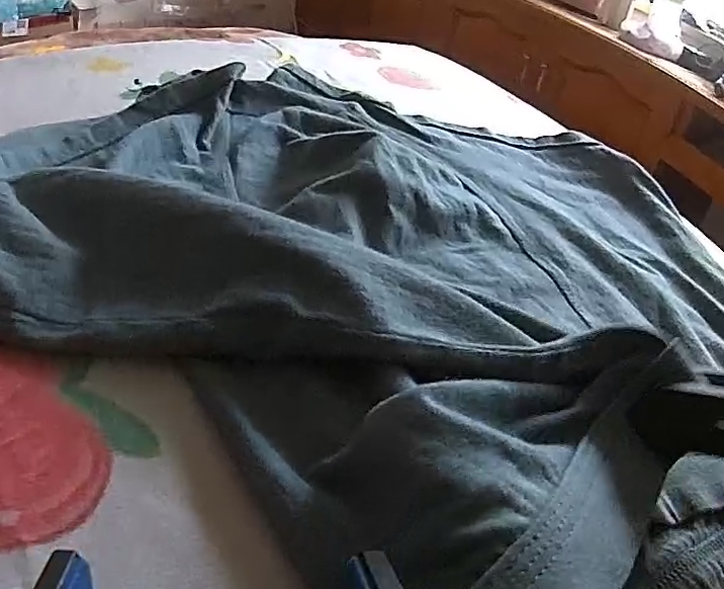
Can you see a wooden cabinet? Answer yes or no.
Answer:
Yes
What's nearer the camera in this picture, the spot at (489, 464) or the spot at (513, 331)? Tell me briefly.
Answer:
It's the spot at (489, 464).
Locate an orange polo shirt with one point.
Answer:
This photo doesn't show any orange polo shirt.
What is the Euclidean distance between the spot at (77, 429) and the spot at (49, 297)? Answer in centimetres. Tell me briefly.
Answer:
Just about 4.5cm.
